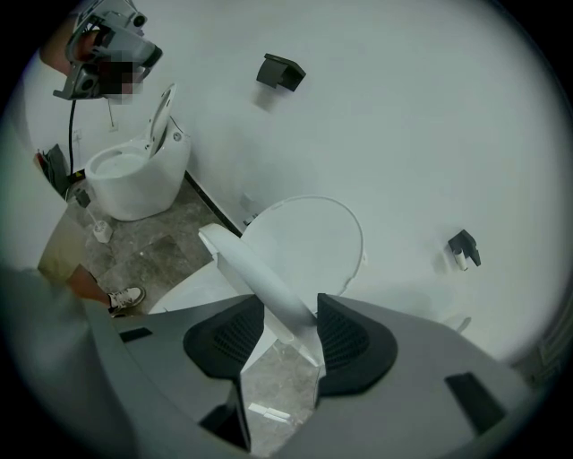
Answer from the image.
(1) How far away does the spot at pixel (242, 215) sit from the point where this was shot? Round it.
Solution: About 0.93 meters
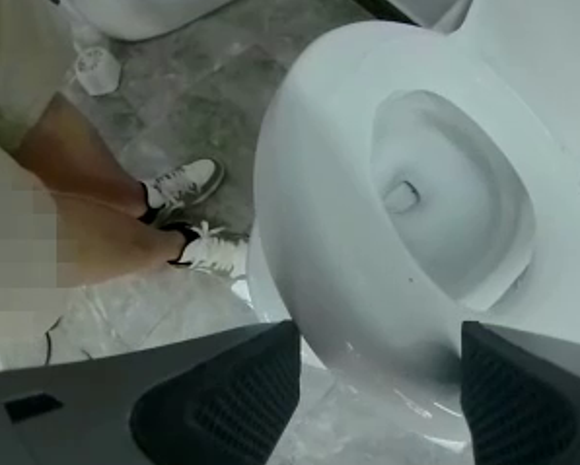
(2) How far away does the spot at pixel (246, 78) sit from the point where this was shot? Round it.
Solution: About 0.80 meters
